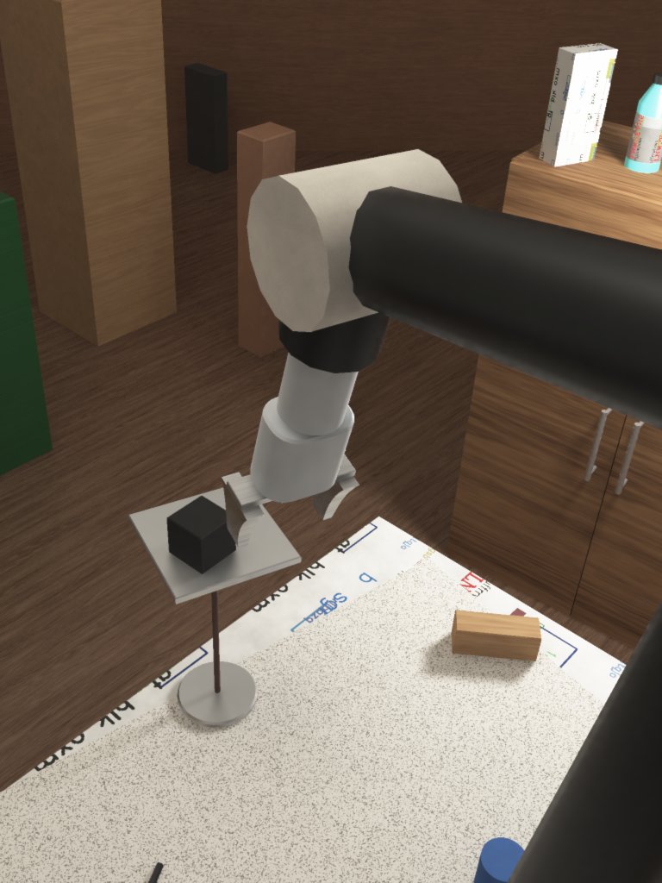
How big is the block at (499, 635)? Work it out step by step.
Actual size ≈ 9.8 cm
Endpoints: (451, 631), (540, 639)
Size in the image = √((540 − 451)² + (639 − 631)²) = 89 px
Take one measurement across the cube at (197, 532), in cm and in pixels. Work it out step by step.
Actual size ≈ 5.7 cm
Endpoints: (182, 508), (217, 562)
Size in the image = √((217 − 182)² + (562 − 508)²) = 64 px
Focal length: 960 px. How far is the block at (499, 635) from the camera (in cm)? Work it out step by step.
Depth = focal length × actual size / size in the image = 960 × 9.8 / 89 = 105.7 cm
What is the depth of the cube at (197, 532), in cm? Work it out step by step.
Depth = focal length × actual size / size in the image = 960 × 5.7 / 64 = 85.5 cm
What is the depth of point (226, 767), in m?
0.952
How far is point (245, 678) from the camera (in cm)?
103.3
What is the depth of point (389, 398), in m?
2.596
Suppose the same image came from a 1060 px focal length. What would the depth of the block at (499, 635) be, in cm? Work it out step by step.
Depth = focal length × actual size / size in the image = 1060 × 9.8 / 89 = 116.7 cm
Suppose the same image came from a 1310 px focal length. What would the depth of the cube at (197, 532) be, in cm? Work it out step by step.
Depth = focal length × actual size / size in the image = 1310 × 5.7 / 64 = 116.7 cm
